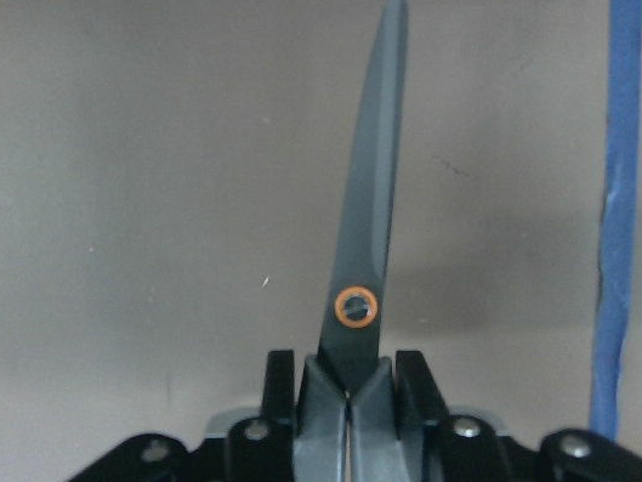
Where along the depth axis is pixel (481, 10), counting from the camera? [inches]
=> ~6.8 in.
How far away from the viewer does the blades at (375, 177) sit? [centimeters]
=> ~14.3 cm.
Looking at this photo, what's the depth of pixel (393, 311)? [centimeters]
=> ~19.1 cm.
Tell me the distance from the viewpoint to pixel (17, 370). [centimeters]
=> ~19.7 cm.
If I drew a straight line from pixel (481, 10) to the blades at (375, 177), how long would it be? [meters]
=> ~0.072 m.
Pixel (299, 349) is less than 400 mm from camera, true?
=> Yes.
